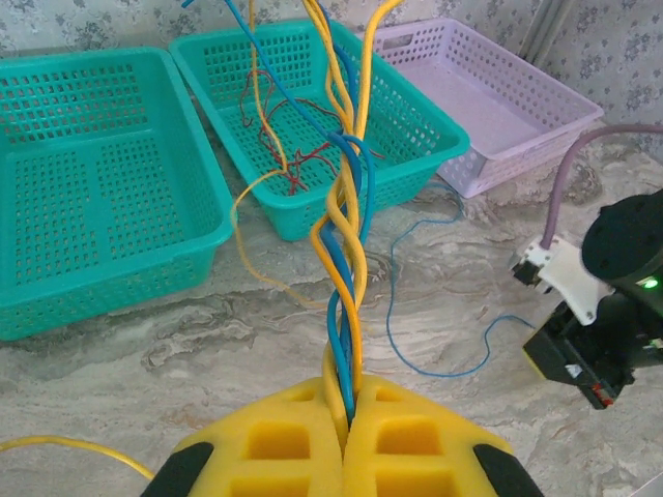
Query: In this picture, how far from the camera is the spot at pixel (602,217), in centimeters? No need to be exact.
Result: 26 cm.
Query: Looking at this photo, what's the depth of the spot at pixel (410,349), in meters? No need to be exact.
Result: 0.41 m.
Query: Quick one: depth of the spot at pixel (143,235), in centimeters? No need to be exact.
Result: 46 cm.
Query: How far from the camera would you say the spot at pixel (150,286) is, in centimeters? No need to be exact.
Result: 38 cm.
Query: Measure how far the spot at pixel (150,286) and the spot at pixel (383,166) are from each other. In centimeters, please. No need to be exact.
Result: 35 cm.
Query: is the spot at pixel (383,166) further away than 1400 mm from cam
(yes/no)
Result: No.
